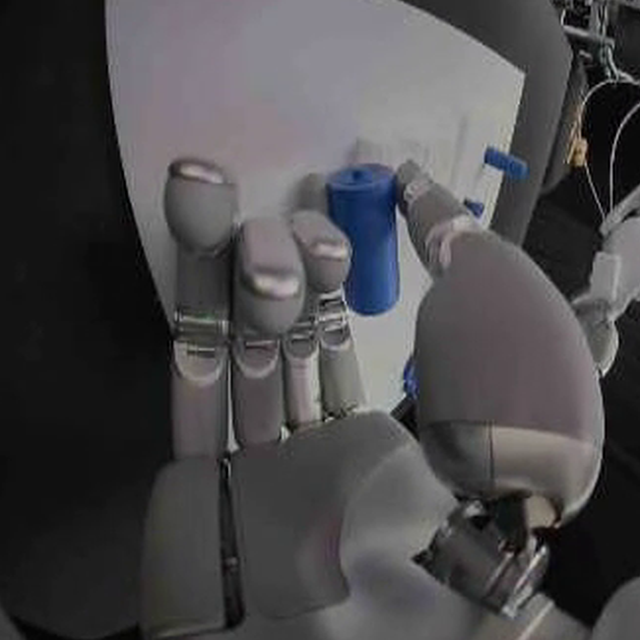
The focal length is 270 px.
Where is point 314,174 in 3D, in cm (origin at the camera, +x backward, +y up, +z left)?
(-12.5, 5.9, 0.4)

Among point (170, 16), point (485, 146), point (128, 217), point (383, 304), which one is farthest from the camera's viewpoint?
point (485, 146)

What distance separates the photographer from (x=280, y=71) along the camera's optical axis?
9.0 centimetres

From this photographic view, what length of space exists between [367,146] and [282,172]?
53 mm

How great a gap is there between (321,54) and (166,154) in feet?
0.25

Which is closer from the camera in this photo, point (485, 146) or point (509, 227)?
point (485, 146)

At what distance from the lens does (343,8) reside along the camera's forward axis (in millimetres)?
86

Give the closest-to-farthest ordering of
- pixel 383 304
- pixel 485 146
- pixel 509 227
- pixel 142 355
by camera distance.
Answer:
pixel 142 355
pixel 383 304
pixel 485 146
pixel 509 227

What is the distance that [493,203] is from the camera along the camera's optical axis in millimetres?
294

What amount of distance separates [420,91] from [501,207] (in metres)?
0.29

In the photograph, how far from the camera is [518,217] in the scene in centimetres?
42.9

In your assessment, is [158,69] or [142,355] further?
[142,355]

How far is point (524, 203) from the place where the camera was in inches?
16.70

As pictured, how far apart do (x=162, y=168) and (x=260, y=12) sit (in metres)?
0.06

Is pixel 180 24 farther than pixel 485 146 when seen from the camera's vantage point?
No

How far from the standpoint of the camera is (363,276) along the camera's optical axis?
14.4 centimetres

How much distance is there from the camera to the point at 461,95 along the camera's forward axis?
15.4cm

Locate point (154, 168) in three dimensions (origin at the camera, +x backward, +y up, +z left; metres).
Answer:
(-0.084, 0.042, 0.065)

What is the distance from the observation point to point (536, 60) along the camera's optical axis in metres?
0.20

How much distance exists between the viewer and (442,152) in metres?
0.17

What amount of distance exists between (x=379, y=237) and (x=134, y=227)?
114 millimetres

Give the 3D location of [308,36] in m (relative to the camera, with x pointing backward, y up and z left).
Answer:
(-0.087, 0.096, 0.009)

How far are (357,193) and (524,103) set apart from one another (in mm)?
334
